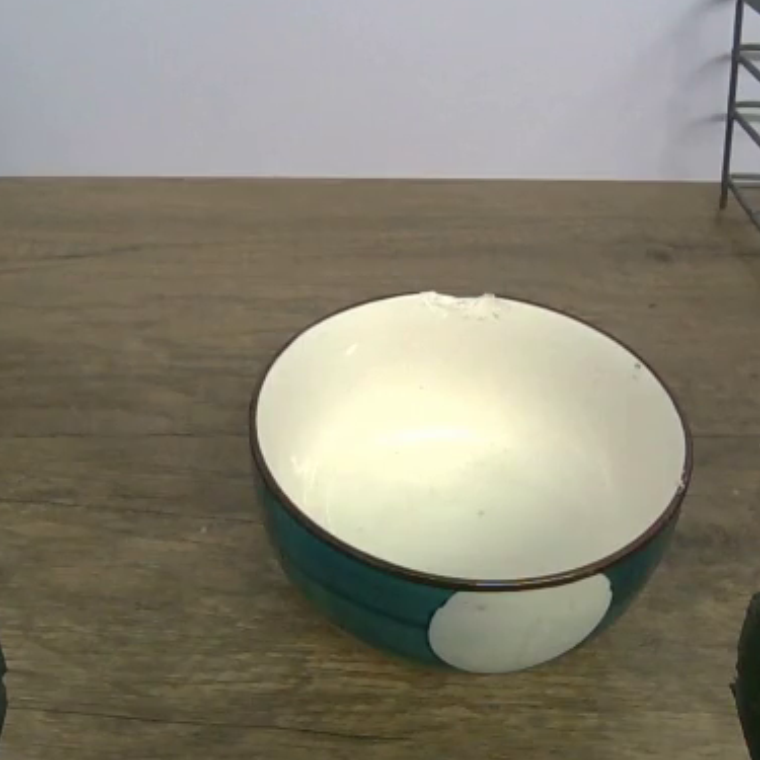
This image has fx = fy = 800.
Could you estimate how far the small bowl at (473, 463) is from the camera?
Answer: 254mm.
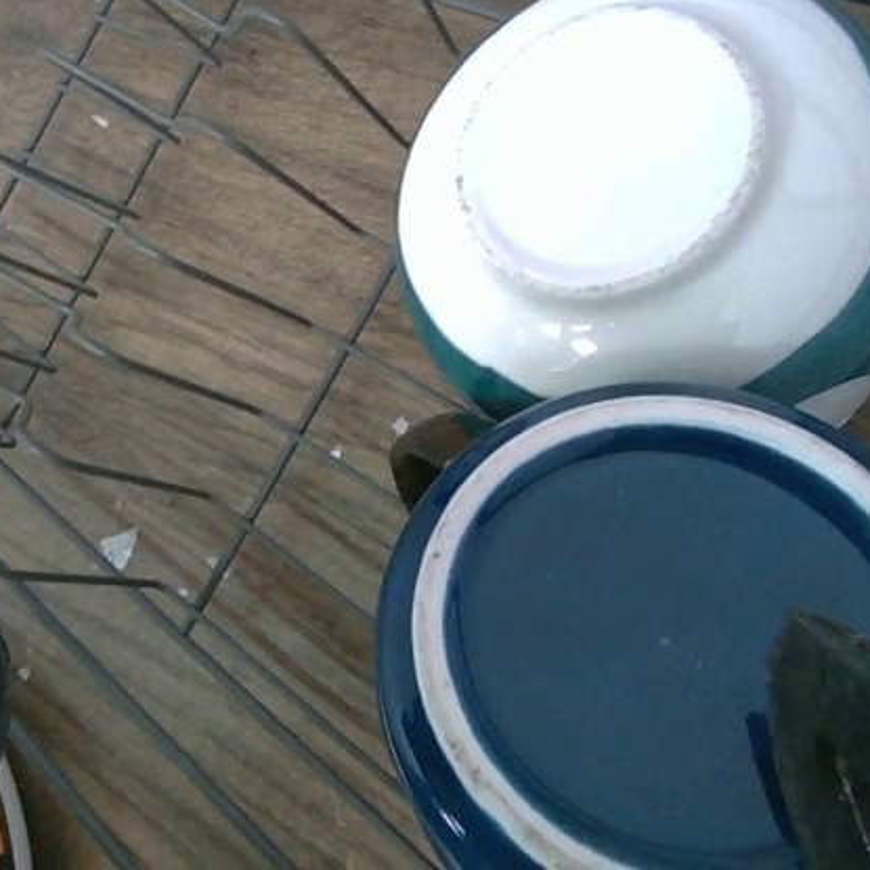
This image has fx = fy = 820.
Could you estimate how far the small bowl at (669, 179) is from the camera?
Answer: 140mm.
